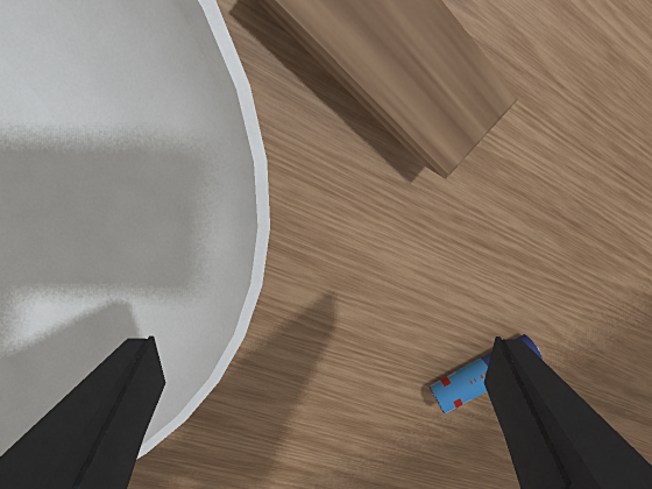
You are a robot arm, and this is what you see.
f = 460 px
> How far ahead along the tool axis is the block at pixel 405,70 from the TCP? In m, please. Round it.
~0.06 m
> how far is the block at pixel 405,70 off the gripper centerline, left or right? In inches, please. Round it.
1 in to the right
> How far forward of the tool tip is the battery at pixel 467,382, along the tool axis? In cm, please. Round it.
~7 cm
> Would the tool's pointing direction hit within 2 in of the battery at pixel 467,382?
No
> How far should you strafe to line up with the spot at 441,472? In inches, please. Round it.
2 in to the right
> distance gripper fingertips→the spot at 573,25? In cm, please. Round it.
~14 cm
